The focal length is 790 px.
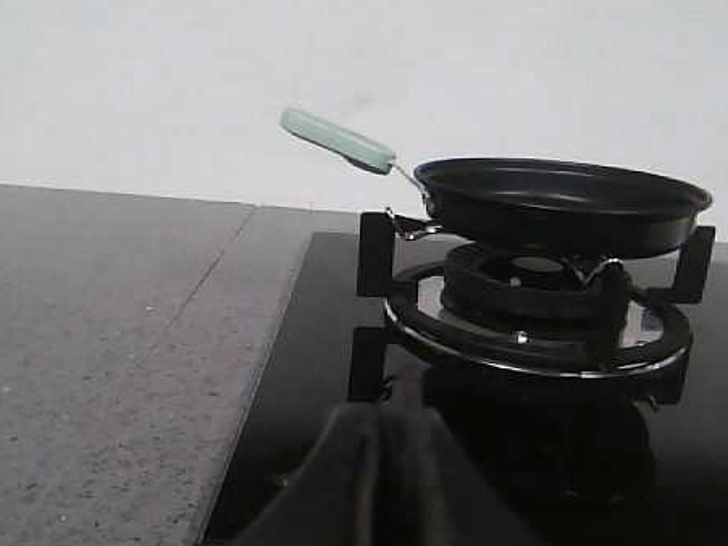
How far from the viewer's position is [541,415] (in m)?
0.36

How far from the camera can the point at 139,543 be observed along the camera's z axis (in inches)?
10.36

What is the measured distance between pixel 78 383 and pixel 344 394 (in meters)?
0.12

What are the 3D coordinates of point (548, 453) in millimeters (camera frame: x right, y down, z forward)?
(77, 75, 326)

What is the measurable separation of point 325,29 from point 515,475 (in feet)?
1.62

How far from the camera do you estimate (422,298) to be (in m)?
0.47

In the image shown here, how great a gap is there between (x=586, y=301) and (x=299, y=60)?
398 millimetres

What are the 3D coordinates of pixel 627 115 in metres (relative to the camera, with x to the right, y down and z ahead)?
(0.238, -0.142, 0.711)

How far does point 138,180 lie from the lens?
2.450 feet

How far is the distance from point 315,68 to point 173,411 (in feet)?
1.43

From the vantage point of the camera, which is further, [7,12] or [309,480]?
[7,12]

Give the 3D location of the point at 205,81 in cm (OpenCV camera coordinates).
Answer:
(-14.1, -17.0, 71.5)

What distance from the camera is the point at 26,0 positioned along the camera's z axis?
2.287 ft

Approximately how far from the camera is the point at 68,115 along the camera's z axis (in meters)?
0.73

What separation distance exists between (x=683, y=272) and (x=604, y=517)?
0.25 m

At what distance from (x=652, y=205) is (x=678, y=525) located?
0.24 metres

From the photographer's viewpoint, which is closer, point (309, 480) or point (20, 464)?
point (309, 480)

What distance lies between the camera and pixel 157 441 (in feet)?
1.07

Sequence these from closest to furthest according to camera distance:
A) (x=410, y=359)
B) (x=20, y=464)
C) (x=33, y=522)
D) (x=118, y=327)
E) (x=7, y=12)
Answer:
(x=33, y=522), (x=20, y=464), (x=410, y=359), (x=118, y=327), (x=7, y=12)

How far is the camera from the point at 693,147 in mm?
719

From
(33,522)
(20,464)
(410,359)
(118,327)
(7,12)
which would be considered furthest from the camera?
(7,12)

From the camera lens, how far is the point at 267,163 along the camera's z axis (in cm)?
73.9

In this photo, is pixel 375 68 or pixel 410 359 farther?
pixel 375 68
